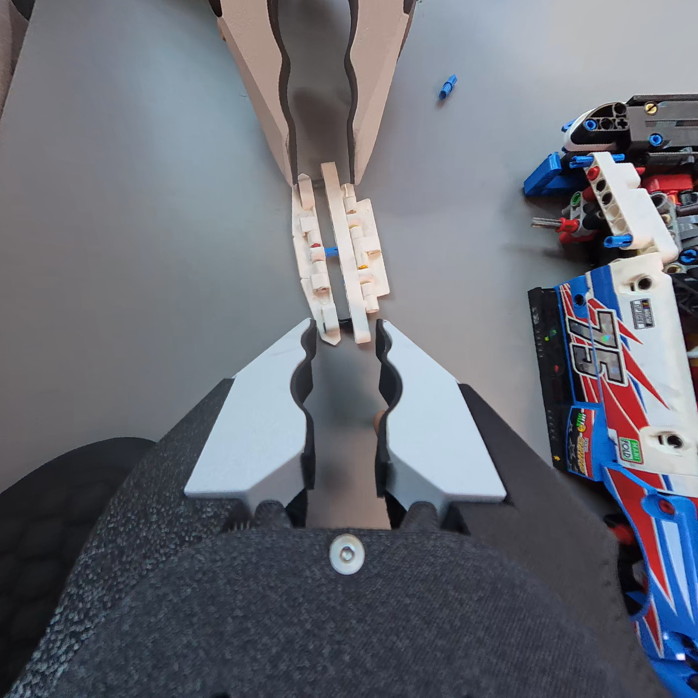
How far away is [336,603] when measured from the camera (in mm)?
44

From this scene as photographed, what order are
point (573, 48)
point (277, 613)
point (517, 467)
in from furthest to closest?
1. point (573, 48)
2. point (517, 467)
3. point (277, 613)

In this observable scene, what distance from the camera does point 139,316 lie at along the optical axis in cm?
15.6

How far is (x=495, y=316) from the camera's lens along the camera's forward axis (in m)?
0.165

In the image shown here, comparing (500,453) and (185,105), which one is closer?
(500,453)

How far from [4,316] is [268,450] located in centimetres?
18.4

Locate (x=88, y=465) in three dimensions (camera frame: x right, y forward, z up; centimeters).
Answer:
(-11.6, 13.0, -5.2)

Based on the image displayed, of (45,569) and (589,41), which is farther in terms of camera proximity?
(589,41)

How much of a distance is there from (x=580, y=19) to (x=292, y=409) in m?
0.301

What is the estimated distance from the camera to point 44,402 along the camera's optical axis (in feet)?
0.488

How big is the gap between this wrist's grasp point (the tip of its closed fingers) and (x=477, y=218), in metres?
0.099

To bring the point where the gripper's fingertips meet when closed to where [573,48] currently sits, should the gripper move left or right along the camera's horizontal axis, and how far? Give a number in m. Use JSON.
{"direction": "right", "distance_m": 0.142}

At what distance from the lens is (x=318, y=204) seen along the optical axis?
16.8 centimetres

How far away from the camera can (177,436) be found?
0.245ft

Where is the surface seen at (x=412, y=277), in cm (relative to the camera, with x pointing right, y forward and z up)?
(3.6, 16.5, 4.0)

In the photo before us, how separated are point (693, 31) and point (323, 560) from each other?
0.361 m

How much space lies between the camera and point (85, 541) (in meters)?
0.125

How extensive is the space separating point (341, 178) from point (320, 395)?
12.5cm

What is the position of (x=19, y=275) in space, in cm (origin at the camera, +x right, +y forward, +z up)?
(-17.5, 15.5, 3.9)

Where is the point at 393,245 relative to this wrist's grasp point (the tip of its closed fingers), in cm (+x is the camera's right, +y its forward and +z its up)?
(2.5, 1.4, 4.4)

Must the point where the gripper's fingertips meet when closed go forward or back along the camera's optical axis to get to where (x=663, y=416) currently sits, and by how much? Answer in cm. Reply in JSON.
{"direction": "back", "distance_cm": 3.5}

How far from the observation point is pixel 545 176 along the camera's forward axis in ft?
0.510

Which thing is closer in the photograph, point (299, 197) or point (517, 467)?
point (517, 467)

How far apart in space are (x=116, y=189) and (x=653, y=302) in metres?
0.267

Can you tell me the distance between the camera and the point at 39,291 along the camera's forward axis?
0.155 meters

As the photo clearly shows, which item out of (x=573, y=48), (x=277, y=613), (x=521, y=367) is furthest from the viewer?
(x=573, y=48)

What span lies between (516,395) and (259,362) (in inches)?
5.42
